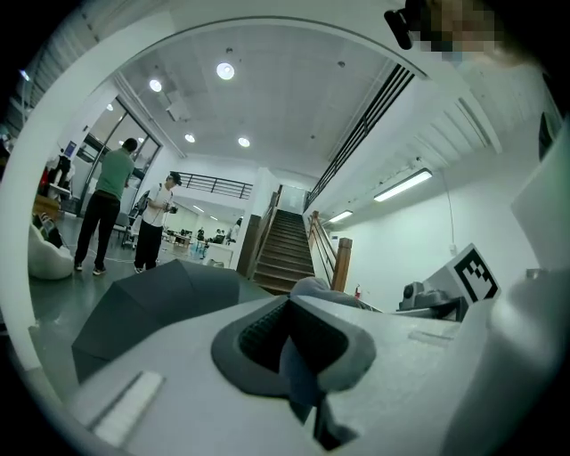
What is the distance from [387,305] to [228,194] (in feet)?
22.370

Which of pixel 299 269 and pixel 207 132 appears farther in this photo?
pixel 207 132

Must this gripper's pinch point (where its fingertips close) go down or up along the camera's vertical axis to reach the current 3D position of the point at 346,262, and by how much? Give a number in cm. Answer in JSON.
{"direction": "down", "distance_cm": 42.2}

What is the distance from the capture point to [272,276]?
2.278 m

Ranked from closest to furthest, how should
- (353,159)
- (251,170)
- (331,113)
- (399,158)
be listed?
1. (399,158)
2. (353,159)
3. (331,113)
4. (251,170)

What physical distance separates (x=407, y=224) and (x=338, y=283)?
1764 millimetres

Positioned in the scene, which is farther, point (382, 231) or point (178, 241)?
point (178, 241)

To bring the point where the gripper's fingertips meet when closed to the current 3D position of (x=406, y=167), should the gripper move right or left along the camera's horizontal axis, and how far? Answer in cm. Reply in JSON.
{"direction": "right", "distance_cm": 194.5}

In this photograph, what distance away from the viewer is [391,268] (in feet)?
7.303

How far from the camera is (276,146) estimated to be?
5747 mm

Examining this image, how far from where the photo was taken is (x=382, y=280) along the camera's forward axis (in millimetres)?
2352

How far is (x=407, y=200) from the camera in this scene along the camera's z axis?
2115 millimetres

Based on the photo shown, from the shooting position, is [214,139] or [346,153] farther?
[214,139]

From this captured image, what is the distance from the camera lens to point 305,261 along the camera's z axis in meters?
3.004

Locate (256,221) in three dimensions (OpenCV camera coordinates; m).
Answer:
(-0.418, -0.117, 1.784)

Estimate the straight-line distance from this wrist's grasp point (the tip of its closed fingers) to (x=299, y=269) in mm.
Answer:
2699

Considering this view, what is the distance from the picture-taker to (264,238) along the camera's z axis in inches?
134.48

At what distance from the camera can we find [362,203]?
328.4cm

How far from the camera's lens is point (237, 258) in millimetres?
1687

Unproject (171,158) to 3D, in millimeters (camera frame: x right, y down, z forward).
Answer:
(-6279, -3838, 5421)

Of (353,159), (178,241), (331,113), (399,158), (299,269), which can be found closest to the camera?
(399,158)

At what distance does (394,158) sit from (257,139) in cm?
578.9

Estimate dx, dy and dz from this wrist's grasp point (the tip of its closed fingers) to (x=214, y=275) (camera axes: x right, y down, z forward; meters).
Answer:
(-0.325, 0.143, 0.411)

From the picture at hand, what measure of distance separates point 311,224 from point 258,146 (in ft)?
15.744

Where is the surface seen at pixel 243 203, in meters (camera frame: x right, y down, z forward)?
(-2.004, -1.198, 5.851)

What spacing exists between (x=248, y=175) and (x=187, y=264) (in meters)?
6.486

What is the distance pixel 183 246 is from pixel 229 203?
286.5 cm
